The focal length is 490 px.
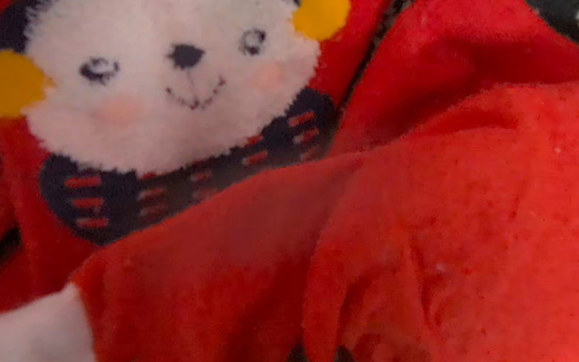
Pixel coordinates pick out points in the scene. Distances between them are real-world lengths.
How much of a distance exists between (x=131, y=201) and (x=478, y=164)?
6.2 centimetres

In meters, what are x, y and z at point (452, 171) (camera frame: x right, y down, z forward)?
(0.029, -0.002, 0.087)

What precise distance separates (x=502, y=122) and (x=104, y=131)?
0.235 feet

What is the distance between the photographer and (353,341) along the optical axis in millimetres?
93

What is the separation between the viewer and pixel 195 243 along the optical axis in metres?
0.09

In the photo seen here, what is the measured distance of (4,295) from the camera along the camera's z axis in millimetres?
100

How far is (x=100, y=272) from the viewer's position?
0.09 meters

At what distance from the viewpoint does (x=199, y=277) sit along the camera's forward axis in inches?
3.54

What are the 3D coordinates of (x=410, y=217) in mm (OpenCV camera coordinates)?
(22, 6, 88)

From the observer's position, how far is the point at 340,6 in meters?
0.10

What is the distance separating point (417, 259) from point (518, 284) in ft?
0.07

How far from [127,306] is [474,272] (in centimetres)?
6.1

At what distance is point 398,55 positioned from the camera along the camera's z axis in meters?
0.10

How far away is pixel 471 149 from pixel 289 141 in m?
0.04

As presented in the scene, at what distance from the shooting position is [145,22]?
88 millimetres

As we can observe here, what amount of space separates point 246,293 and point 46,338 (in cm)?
3.1

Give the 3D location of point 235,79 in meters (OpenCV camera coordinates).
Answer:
(-0.011, -0.020, 0.098)

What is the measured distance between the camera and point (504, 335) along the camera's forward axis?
0.310 feet
